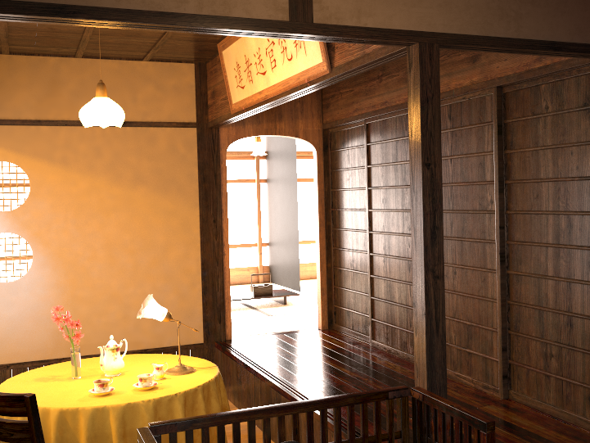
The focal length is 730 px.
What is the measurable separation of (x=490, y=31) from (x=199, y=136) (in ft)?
12.8

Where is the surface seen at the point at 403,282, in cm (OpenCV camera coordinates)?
(87, 49, 578)

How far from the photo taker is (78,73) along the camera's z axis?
21.0ft

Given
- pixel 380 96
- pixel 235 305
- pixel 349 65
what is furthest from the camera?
pixel 235 305

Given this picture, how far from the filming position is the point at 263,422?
291 centimetres

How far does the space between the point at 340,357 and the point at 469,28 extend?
342cm

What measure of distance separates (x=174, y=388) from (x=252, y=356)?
1.97m

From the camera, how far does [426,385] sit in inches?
126

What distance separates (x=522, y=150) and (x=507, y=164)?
193 mm

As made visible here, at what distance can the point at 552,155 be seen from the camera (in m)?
4.15

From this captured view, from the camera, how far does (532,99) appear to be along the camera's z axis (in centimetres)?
431

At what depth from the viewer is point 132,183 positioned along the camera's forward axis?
658 centimetres

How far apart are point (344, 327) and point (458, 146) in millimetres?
2650

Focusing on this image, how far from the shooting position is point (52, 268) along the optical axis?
6364 millimetres

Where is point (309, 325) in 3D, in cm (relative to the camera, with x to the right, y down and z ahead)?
(16, 108, 755)

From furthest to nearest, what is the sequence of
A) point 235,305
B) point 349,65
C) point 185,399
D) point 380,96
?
point 235,305 → point 380,96 → point 185,399 → point 349,65

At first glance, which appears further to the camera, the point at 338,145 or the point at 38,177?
the point at 338,145

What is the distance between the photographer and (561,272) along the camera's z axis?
4.12 m

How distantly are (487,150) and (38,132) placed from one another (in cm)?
381

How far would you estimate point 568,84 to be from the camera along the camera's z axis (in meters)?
4.01

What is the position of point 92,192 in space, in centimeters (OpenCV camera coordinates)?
(-177, -26, 646)

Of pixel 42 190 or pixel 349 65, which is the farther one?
pixel 42 190

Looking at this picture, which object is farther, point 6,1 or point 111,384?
point 111,384
